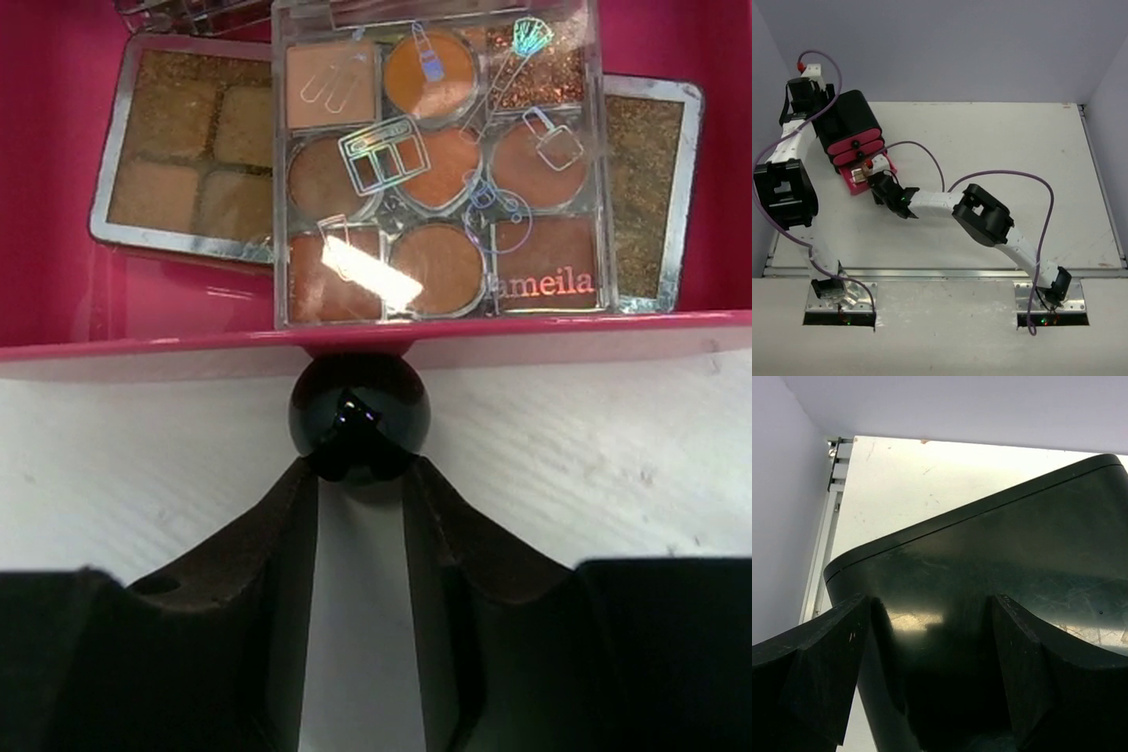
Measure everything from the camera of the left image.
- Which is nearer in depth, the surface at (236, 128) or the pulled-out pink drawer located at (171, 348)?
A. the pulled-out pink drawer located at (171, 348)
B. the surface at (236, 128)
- A. the pulled-out pink drawer located at (171, 348)
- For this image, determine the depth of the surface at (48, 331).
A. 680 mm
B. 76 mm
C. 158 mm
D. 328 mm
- C. 158 mm
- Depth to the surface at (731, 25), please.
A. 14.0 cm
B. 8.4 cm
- A. 14.0 cm
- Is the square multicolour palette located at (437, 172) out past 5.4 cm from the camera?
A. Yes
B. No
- A. Yes
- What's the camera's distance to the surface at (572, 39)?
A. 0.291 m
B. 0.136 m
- B. 0.136 m
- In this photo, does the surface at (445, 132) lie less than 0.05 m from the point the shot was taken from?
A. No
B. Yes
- A. No
